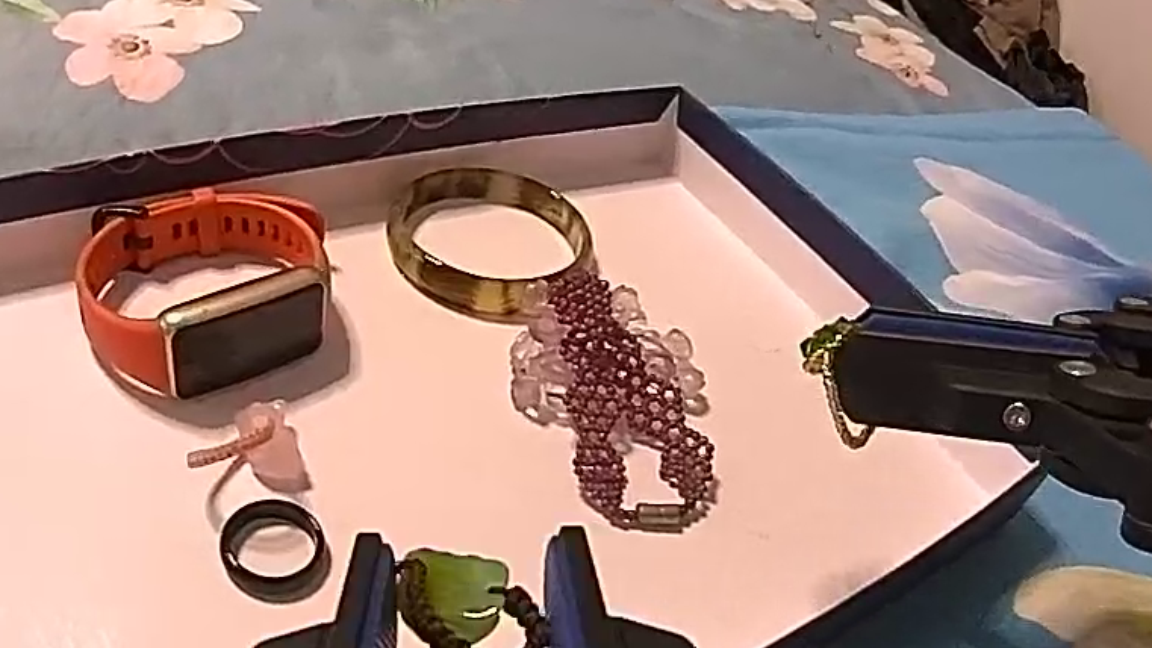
**Question:** Would someone who claims the watch lies left of the image centre be mistaken?
**Answer:** no

**Question:** If we cropped this photo down to only its left half, would the watch still be in it?
**Answer:** yes

